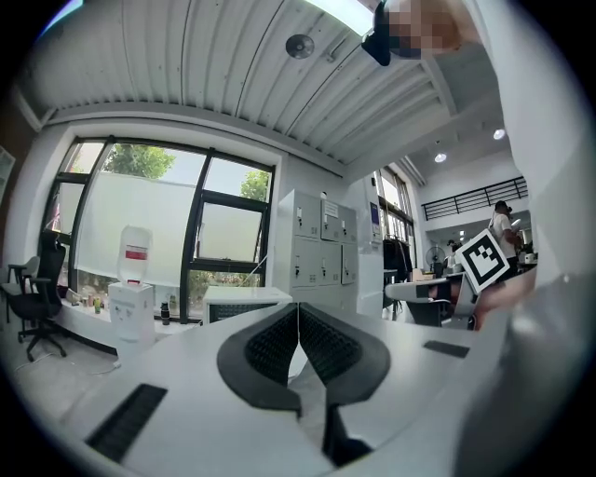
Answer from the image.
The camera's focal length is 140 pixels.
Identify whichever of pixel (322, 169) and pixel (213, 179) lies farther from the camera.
pixel (322, 169)
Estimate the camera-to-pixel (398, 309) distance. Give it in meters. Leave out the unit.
2.18
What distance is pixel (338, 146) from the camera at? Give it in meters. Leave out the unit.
2.01
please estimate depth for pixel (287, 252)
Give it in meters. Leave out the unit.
1.26
